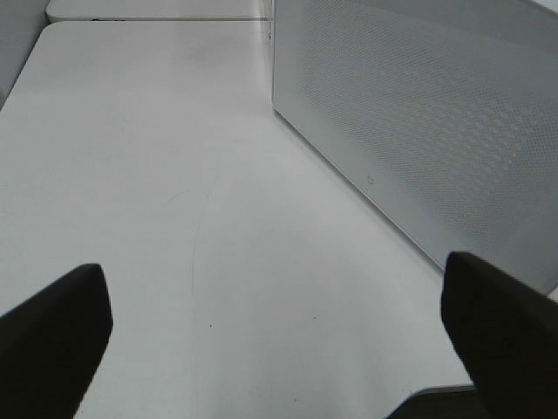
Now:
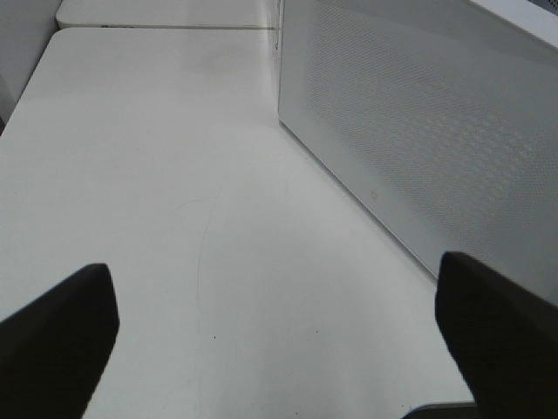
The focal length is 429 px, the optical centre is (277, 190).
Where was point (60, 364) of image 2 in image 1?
on the gripper
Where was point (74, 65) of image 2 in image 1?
[65, 59]
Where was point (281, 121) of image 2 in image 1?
[276, 111]
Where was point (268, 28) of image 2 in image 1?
[261, 18]
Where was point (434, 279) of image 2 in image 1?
[435, 265]
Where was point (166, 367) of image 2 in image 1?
[163, 358]
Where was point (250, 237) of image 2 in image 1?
[246, 227]
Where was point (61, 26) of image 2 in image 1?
[52, 20]
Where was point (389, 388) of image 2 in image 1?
[389, 374]
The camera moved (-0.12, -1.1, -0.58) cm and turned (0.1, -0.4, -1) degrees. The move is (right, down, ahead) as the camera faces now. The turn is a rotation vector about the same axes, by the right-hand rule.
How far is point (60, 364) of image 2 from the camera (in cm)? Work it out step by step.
Same point in image 1: it moves with the camera, so can't triangulate
Estimated depth ≈ 9.3 cm
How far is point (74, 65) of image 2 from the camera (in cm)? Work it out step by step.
Same point in image 1: (65, 59)
Lens distortion: small
Corrected for the turn = (65, 59) rotated by (-0.1, 0.4, 1) degrees = (71, 57)
Shift in y = 57 − 65 = -8 px, too small to triangulate
Estimated depth ≈ 60.1 cm
